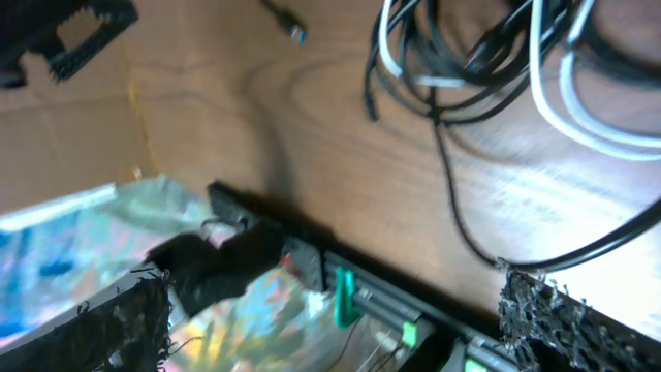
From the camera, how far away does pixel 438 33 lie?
232 mm

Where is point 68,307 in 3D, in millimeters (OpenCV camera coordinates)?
(-643, 306, 824)

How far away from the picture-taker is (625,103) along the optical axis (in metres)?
0.174

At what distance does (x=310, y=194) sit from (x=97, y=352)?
34.5cm

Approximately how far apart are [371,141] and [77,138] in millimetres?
744

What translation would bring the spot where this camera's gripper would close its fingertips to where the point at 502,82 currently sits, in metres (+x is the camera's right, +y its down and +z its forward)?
(0.109, -0.098, 0.113)

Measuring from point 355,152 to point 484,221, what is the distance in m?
0.133

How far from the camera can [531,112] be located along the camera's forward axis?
0.679ft

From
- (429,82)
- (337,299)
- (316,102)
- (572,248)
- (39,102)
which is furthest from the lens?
(39,102)

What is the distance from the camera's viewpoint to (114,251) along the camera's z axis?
86.4 centimetres

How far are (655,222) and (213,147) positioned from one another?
1.779ft

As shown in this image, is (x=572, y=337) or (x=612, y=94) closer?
(x=572, y=337)

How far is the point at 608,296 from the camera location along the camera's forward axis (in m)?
0.208

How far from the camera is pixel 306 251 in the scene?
400 mm

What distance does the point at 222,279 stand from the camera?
0.373 m

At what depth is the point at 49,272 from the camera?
77.6 cm

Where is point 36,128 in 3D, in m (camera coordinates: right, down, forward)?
(-0.607, -0.116, 0.692)

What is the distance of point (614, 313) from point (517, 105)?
0.474 feet

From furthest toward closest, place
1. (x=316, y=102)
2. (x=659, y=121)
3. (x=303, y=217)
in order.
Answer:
(x=303, y=217), (x=316, y=102), (x=659, y=121)

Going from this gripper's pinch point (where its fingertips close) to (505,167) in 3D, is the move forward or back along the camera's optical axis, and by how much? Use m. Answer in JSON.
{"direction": "forward", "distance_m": 0.134}

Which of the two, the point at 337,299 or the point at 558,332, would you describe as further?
the point at 337,299

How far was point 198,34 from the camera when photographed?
1.561ft

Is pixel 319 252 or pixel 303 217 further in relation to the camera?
pixel 303 217

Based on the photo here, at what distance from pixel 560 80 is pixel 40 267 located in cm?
100.7

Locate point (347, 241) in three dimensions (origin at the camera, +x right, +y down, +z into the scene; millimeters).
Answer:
(23, 65, 384)

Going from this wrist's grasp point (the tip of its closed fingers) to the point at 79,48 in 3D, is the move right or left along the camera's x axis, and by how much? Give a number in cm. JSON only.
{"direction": "left", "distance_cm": 18.2}

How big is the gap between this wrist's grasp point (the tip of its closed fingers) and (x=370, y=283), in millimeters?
265
